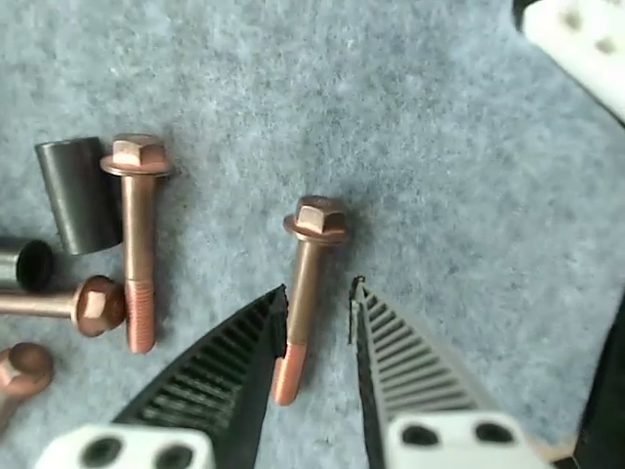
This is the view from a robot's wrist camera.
> Find the real distance, not the image one, between the copper-coloured hex-flange metal bolt at column 305, row 278 and the point at column 199, row 131.
(A) 6 cm (B) 4 cm
(A) 6 cm
> Find the real distance, not the image one, between the grey short-pile carpet at column 439, row 147 and the point at column 227, row 26.
(A) 13 cm (B) 7 cm
(B) 7 cm
> Find the real distance, not the image one, between the point at column 230, row 49 and the point at column 134, row 341.
(A) 1 cm (B) 5 cm (C) 10 cm (D) 3 cm
(C) 10 cm
> Find the real distance, not the image one, between the point at column 267, row 337 and the point at column 207, row 309.
(A) 4 cm (B) 7 cm (C) 2 cm (D) 5 cm
(D) 5 cm
> Determine whether the point at column 134, row 341 is positioned at a distance of less than 7.9 cm from the camera.
(A) Yes (B) No
(B) No
> Find the depth of the grey short-pile carpet at column 439, row 147.
(A) 6 cm (B) 13 cm (C) 9 cm (D) 20 cm
(B) 13 cm
> Could you estimate how far the copper-coloured hex-flange metal bolt at column 305, row 278 is from the camera?
(A) 3 cm (B) 4 cm (C) 8 cm (D) 14 cm
(D) 14 cm
